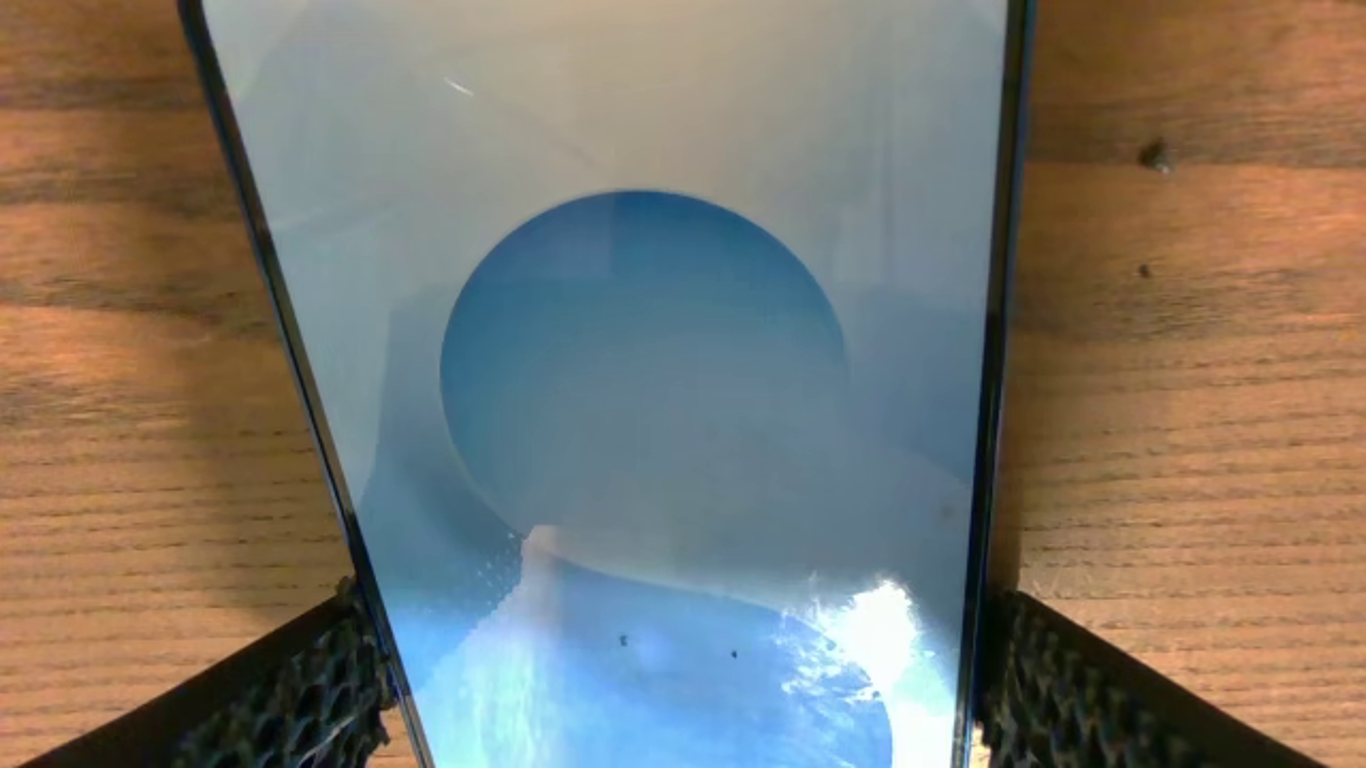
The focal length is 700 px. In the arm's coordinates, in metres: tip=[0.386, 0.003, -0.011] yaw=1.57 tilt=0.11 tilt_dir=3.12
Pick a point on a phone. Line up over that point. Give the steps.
Phone: pixel (632, 216)
Going straight down, the gripper lands at: (681, 629)
Gap right in the picture ~ -0.006 m
Gap up in the picture ~ 0.056 m
Picture right, in the arm's axes = (cos(yaw), sin(yaw)) = (cos(1.57), sin(1.57)) = (0.001, 1.000)
Picture up, in the arm's axes = (-sin(yaw), cos(yaw)) = (-1.000, 0.001)
Move = gap right * picture right + gap up * picture up = -0.006 * (0.001, 1.000) + 0.056 * (-1.000, 0.001) = (-0.056, -0.006) m
Target = tip + move = (0.386, 0.003) + (-0.056, -0.006) = (0.330, -0.003) m
Length of the move = sqrt((-0.056)**2 + (-0.006)**2) = 0.056 m
Lined up before the move (within 0.02 m)? 0.056 >= 0.02, so no
